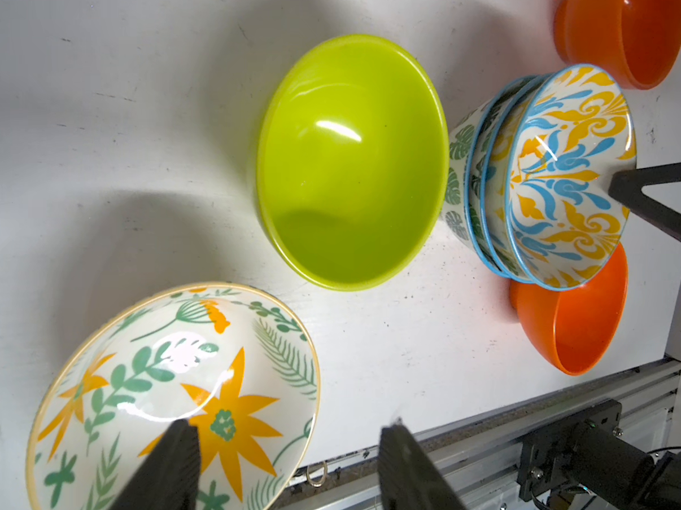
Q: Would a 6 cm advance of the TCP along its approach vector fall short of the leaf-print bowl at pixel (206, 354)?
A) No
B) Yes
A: B
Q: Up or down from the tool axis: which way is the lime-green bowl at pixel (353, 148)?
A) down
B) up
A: B
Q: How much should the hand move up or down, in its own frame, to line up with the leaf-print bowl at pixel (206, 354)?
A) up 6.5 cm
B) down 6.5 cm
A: B
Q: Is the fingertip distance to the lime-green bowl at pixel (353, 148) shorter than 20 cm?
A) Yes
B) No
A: A
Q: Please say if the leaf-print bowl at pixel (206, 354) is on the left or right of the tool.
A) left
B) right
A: A
